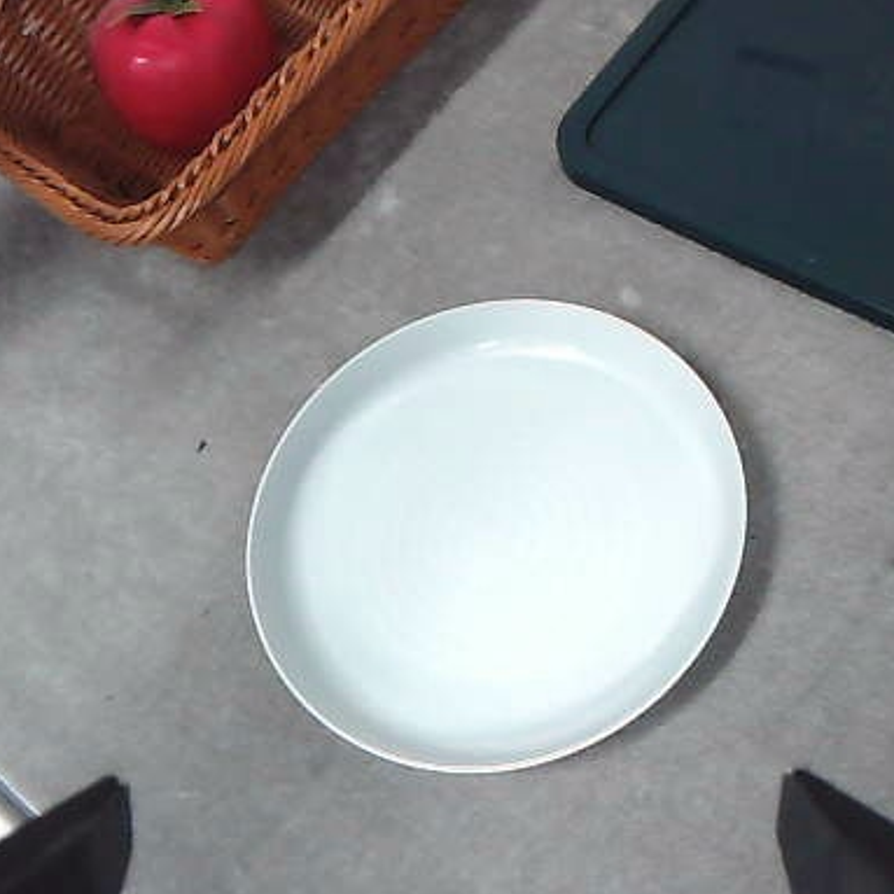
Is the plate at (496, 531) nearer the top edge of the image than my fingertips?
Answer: yes
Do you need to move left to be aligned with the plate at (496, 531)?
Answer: no
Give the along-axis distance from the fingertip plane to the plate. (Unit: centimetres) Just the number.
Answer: 26.6
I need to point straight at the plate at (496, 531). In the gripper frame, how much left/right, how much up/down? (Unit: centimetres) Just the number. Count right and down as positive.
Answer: 1.5, 6.2
